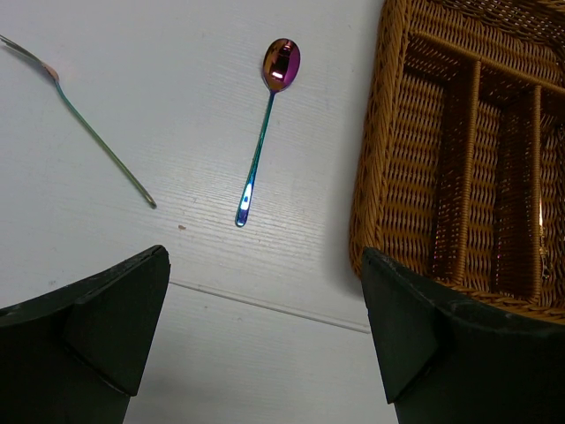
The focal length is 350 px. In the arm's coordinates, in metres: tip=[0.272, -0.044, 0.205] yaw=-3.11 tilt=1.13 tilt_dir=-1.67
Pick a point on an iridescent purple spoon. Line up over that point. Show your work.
Iridescent purple spoon: pixel (281, 64)
Spot straight below the gripper: (217, 276)
Error right in the picture ~ 0.056 m
Error up in the picture ~ 0.224 m
Picture right, in the arm's axes = (cos(yaw), sin(yaw)) = (cos(-3.11), sin(-3.11)) = (-1.000, -0.032)
Picture up, in the arm's axes = (-sin(yaw), cos(yaw)) = (0.032, -1.000)
Move = error right * picture right + error up * picture up = 0.056 * (-1.000, -0.032) + 0.224 * (0.032, -1.000) = (-0.049, -0.226) m
Target = tip + move = (0.272, -0.044) + (-0.049, -0.226) = (0.223, -0.270) m
Length of the move = sqrt((-0.049)**2 + (-0.226)**2) = 0.231 m
Lined up before the move (within 0.02 m)? 0.231 >= 0.02, so no
